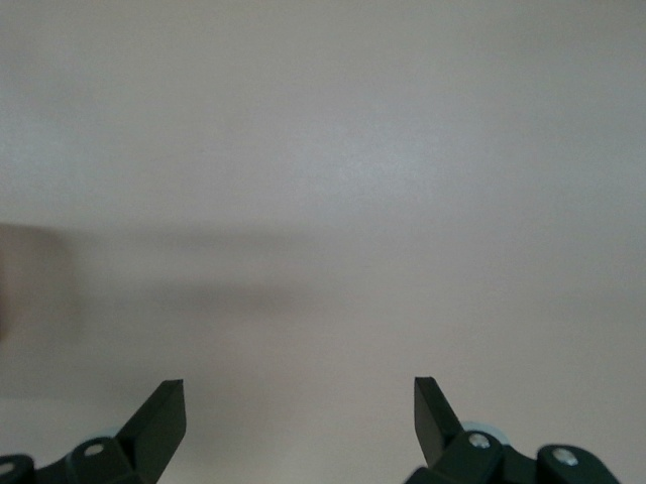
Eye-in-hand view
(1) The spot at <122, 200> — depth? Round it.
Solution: 54 cm
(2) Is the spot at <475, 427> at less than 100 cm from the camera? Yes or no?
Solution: yes
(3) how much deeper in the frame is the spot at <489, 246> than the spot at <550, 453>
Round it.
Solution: 48 cm
